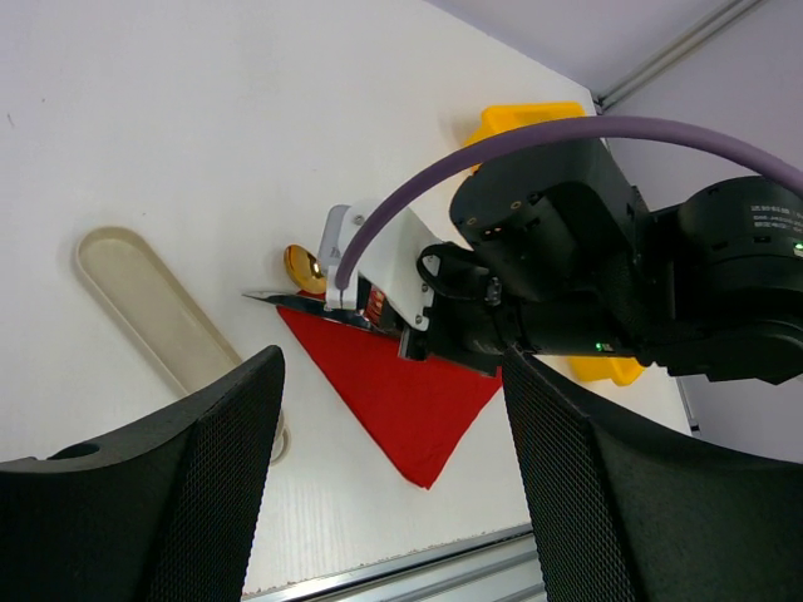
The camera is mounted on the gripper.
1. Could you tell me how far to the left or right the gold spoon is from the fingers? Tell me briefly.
Probably 3.1 inches to the left.
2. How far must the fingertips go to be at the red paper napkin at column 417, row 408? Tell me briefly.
About 12.5 inches straight-line.
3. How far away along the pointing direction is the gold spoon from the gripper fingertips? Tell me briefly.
Close to 8.2 inches.
